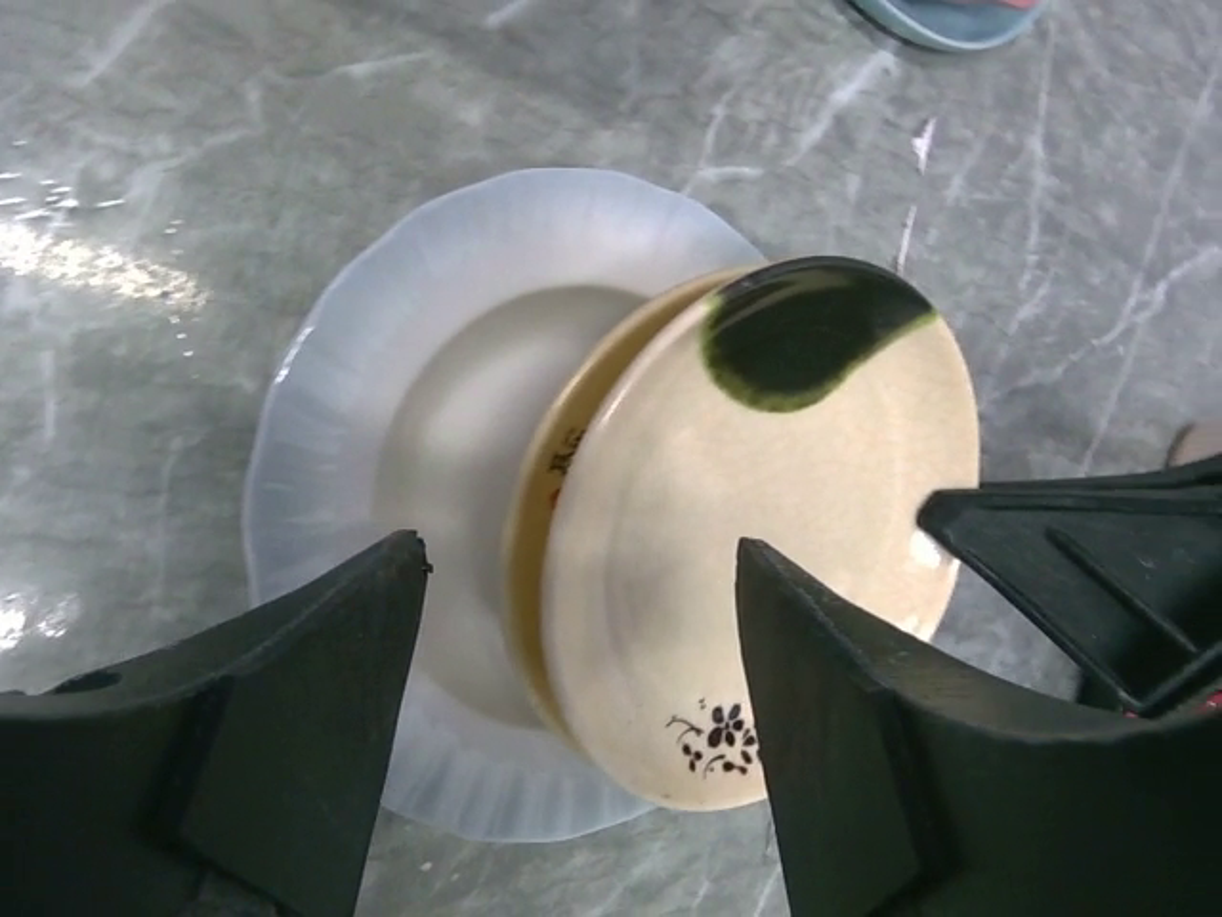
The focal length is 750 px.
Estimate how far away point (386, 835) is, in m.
0.221
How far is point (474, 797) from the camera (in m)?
0.220
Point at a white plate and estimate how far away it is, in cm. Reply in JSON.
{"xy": [373, 421], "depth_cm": 20.6}
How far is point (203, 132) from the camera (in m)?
0.178
